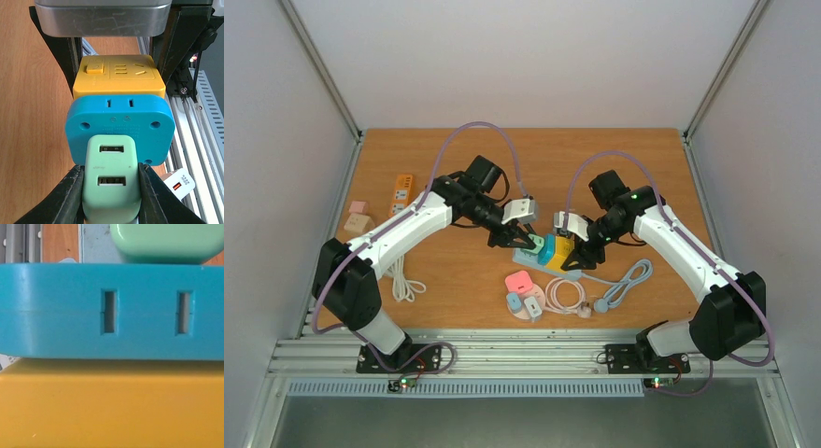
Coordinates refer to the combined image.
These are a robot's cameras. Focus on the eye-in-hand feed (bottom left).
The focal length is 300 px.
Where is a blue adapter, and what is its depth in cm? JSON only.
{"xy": [141, 323], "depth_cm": 5.1}
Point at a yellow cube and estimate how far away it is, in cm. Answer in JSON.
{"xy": [141, 441], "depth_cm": 5.4}
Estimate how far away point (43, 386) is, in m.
0.052
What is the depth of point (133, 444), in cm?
5.5
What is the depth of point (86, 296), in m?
0.050
